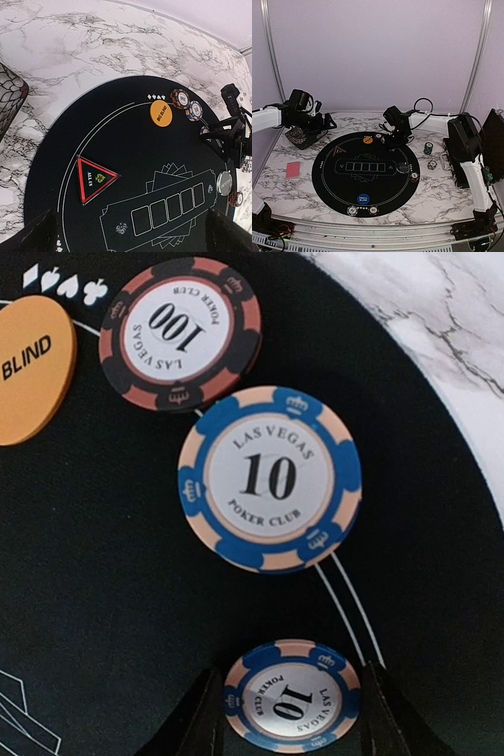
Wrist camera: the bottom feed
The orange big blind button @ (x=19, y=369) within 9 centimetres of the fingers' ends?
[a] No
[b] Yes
a
